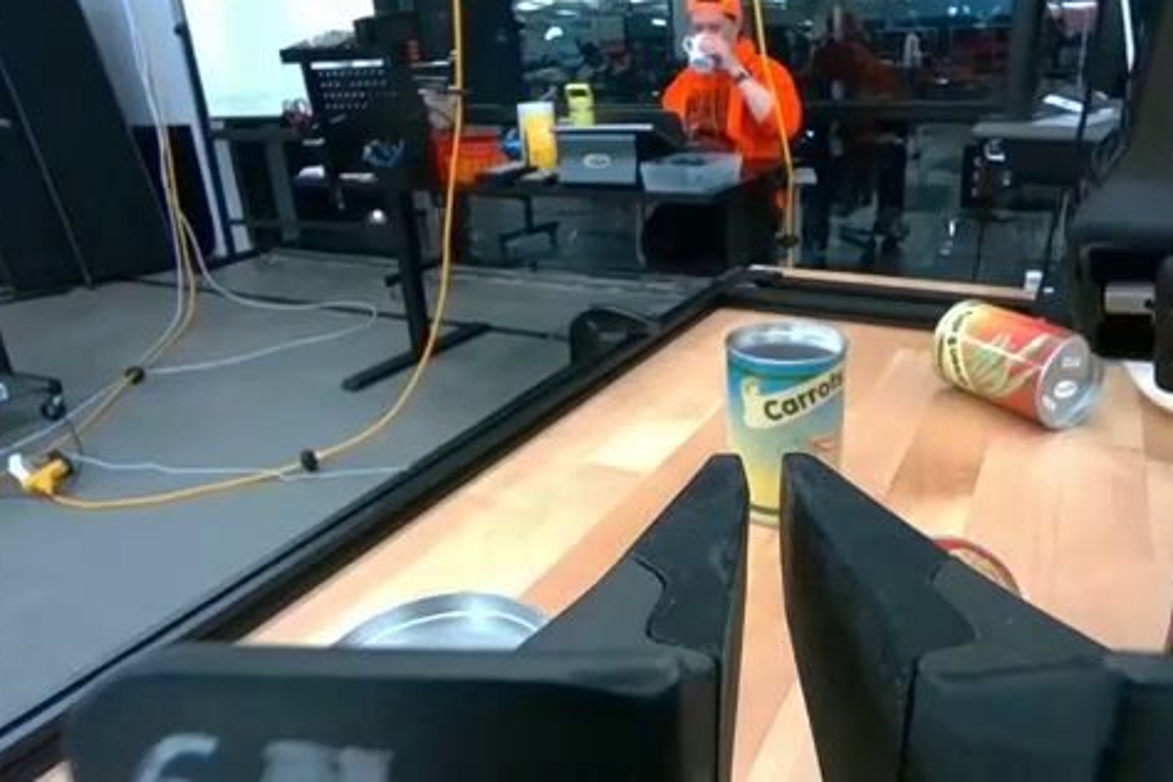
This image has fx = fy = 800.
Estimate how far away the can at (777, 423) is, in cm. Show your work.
Physical size ≈ 6.1 cm
Edges: (728, 423), (842, 423)
Size in pixels = 842 - 728 = 114 px
Depth = focal length · physical size / size in pixels = 800 · 6.1 / 114 = 42.8 cm
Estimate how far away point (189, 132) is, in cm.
407.1
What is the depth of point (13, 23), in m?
3.646
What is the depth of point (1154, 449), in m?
0.521
